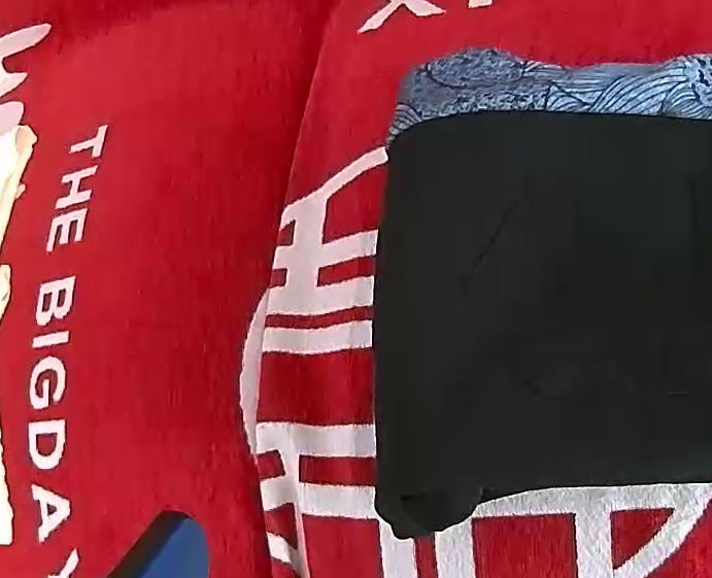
pixel (641,495) distance from lens: 27 centimetres
depth to pixel (301,243): 39 centimetres
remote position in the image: not in the image
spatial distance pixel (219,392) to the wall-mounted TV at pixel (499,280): not in view
black pants position in the image: (680,301)
